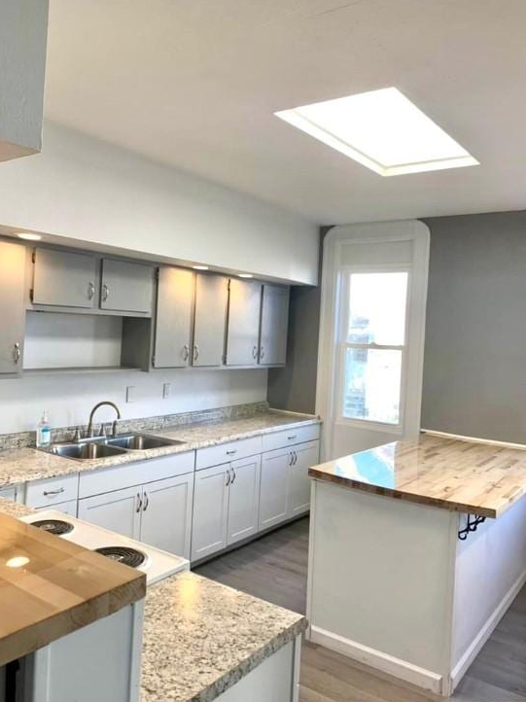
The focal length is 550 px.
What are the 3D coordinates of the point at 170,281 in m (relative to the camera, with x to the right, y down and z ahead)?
(-0.61, -0.46, 3.68)

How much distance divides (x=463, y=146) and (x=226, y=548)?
2.92 m

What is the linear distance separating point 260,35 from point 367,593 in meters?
2.45

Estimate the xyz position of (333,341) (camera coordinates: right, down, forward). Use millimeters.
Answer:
(613, -80, 4826)

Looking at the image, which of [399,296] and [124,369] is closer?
[124,369]

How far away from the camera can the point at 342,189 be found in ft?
11.7

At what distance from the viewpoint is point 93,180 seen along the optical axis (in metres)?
2.89

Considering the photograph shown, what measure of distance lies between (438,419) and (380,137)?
223 centimetres

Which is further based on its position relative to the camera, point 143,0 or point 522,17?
point 522,17

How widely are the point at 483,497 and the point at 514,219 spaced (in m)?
2.26

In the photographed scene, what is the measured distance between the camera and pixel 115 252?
10.6ft

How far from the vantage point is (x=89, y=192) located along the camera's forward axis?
113 inches

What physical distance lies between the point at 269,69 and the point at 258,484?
9.58 ft

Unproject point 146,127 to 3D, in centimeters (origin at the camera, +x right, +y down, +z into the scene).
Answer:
(-55, -105, 262)

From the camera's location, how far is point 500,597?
3.23 metres

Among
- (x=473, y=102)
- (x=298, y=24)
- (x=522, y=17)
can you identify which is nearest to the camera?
(x=522, y=17)

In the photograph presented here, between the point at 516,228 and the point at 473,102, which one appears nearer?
the point at 473,102

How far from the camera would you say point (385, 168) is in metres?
3.23

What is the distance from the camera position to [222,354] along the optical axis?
415cm

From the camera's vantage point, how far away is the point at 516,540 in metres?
3.52

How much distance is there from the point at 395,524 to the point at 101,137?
2413mm

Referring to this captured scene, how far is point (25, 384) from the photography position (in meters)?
3.23

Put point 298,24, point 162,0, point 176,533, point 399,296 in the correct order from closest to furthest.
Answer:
1. point 162,0
2. point 298,24
3. point 176,533
4. point 399,296
